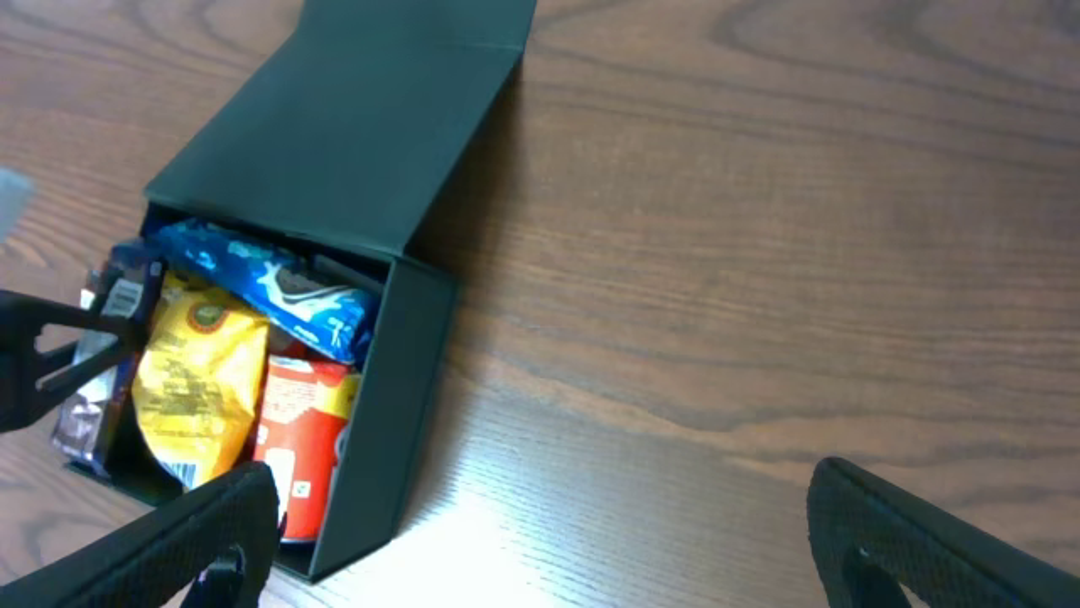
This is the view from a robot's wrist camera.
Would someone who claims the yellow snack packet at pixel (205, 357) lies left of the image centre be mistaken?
no
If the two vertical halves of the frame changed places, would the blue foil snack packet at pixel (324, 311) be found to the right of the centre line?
yes
